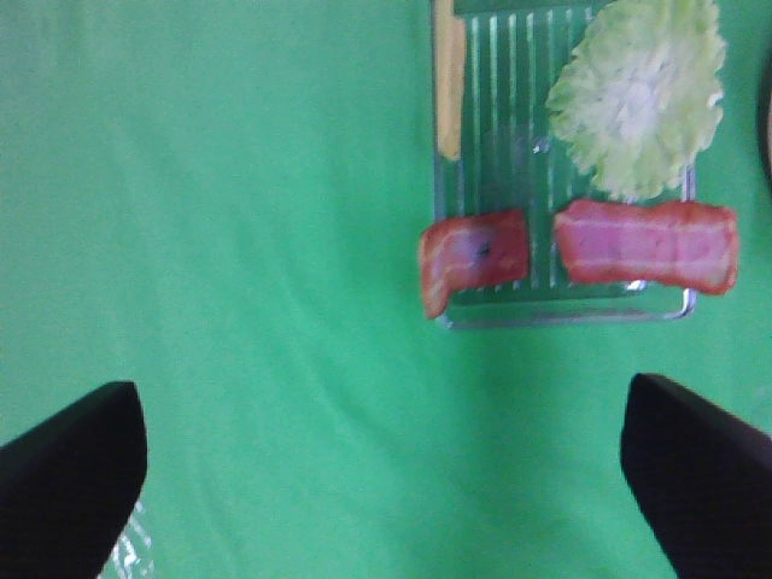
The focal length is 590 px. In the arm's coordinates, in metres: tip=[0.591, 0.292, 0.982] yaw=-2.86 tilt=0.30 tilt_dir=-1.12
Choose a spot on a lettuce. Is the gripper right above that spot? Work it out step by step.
Lettuce: at (631, 105)
Going straight down, the gripper lands at: (397, 285)
Gap right in the image ~ 0.133 m
Gap up in the image ~ 0.108 m
Image right, in the arm's axes = (cos(yaw), sin(yaw)) = (cos(-2.86), sin(-2.86)) = (-0.961, -0.278)
Image up, in the arm's axes = (-sin(yaw), cos(yaw)) = (0.278, -0.961)
Move = gap right * image right + gap up * image up = 0.133 * (-0.961, -0.278) + 0.108 * (0.278, -0.961) = (-0.098, -0.141) m
Target = tip + move = (0.591, 0.292) + (-0.098, -0.141) = (0.493, 0.151) m
Distance to move = sqrt((-0.098)**2 + (-0.141)**2) = 0.172 m
Lined up (within 0.02 m)? 0.172 >= 0.02, so no
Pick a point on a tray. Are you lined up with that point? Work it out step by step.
Tray: at (513, 165)
Going straight down, the gripper lands at: (397, 285)
Gap right in the image ~ 0.069 m
Gap up in the image ~ 0.075 m
Image right, in the arm's axes = (cos(yaw), sin(yaw)) = (cos(-2.86), sin(-2.86)) = (-0.961, -0.278)
Image up, in the arm's axes = (-sin(yaw), cos(yaw)) = (0.278, -0.961)
Move = gap right * image right + gap up * image up = 0.069 * (-0.961, -0.278) + 0.075 * (0.278, -0.961) = (-0.045, -0.091) m
Target = tip + move = (0.591, 0.292) + (-0.045, -0.091) = (0.546, 0.201) m
Distance to move = sqrt((-0.045)**2 + (-0.091)**2) = 0.102 m
Lined up (within 0.02 m)? 0.102 >= 0.02, so no
